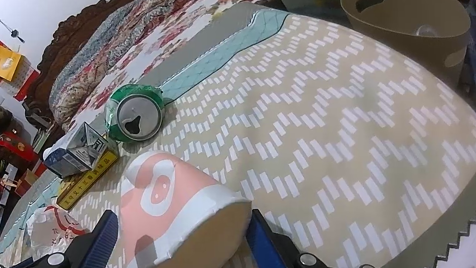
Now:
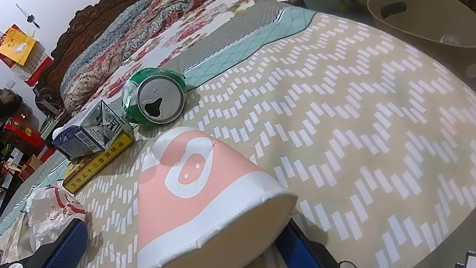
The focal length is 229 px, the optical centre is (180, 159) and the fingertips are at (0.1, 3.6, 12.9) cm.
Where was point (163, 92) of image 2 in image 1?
[141, 110]
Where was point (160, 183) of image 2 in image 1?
[137, 204]
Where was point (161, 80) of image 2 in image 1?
[138, 98]
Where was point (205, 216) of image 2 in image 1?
[173, 230]
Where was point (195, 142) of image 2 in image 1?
[160, 165]
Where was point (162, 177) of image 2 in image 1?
[138, 199]
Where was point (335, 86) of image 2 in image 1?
[303, 94]
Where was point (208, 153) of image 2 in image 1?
[171, 174]
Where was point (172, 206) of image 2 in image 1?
[148, 224]
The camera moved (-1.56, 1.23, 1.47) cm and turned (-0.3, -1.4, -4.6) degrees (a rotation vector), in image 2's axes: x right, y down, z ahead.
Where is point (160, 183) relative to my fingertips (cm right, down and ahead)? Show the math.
Same point in image 1: (137, 204)
Lens distortion: small
Without the rotation = (137, 204) rotated by (0.3, 1.4, 4.6) degrees = (139, 199)
Parallax in x = 139 − 160 = -21 px
Pixels from centre = 139 − 180 = -41 px
Depth = (focal length × move right − pixels from centre × move ahead) ÷ parallax = (229 × (-1.56) − (-41) × 1.47) ÷ (-21) = (-357.24 − (-60.27)) ÷ (-21) = -296.97 ÷ (-21) = 14.1 cm
Right of the camera = (x − centre x) × depth ÷ focal length = (160 − 180) × 14.1 ÷ 229 = -1.2 cm
Down from the camera = (y − centre y) × depth ÷ focal length = (183 − 159) × 14.1 ÷ 229 = 1.5 cm
From the fingertips = (right, down, depth) − fingertips = (-1.2, 1.5, 14.1) − (0.1, 3.6, 12.9) = (-1.3, -2.1, 1.2) cm
Is that point where the fingertips would close? no
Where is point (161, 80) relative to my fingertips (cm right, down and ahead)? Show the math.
Same point in image 1: (138, 98)
Lens distortion: too large to triangulate
Depth ≈ 24.3 cm
Right of the camera ≈ -2.2 cm
Down from the camera ≈ -8.8 cm
From the fingertips = (right, down, depth) − fingertips = (-2.2, -8.8, 24.3) − (0.1, 3.6, 12.9) = (-2.3, -12.4, 11.4) cm
Is that point where the fingertips would close? no
